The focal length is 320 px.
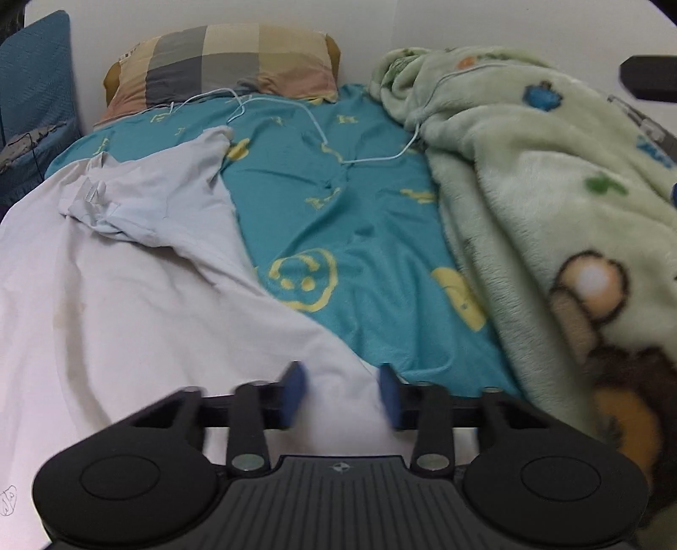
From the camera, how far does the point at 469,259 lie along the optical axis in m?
0.28

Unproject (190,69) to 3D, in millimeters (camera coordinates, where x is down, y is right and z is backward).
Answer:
(-642, -428, -651)

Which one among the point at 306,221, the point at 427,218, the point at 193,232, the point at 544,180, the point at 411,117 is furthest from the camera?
the point at 411,117

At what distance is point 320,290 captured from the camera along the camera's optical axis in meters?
0.23

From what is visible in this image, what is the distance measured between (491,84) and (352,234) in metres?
0.27

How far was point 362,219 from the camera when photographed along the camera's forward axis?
1.039 feet

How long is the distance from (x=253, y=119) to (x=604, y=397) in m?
0.64

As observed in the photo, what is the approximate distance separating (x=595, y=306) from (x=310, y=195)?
0.959ft

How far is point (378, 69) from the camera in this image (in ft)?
2.21

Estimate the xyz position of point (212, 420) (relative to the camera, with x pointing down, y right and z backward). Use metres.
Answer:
(0.039, -0.040, -0.087)

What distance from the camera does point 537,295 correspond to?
0.20 m

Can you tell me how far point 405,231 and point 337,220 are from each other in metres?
0.07

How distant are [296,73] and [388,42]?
60.0 centimetres

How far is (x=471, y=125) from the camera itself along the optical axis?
28.1cm

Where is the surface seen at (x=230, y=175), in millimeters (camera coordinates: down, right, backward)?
(-143, -133, -345)

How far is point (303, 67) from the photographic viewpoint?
0.75 m

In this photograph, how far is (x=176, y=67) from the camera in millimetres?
637

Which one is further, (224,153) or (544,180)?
(224,153)

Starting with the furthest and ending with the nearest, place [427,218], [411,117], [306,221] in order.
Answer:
[411,117] → [427,218] → [306,221]

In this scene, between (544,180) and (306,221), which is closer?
(544,180)

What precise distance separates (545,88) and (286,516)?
0.41 m

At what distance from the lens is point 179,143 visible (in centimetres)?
43.4
